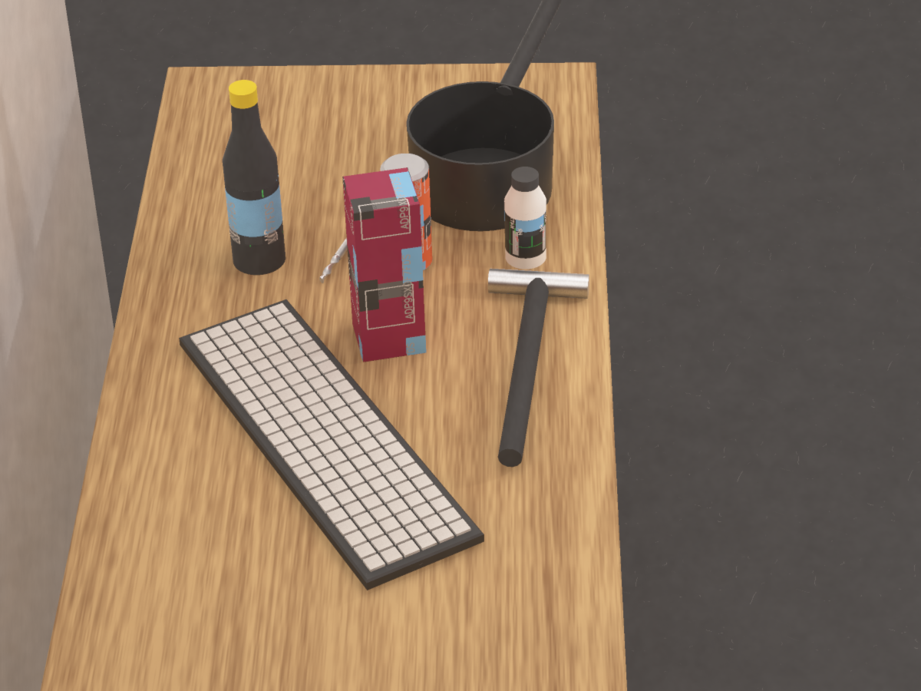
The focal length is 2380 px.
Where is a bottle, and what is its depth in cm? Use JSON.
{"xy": [252, 187], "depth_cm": 259.9}
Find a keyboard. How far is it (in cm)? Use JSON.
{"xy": [331, 444], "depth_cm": 242.5}
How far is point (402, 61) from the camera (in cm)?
441.2
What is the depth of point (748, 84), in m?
4.324
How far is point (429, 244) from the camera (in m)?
2.657
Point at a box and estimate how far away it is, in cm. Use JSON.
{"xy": [385, 263], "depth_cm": 247.5}
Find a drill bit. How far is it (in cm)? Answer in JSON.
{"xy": [335, 260], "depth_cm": 268.2}
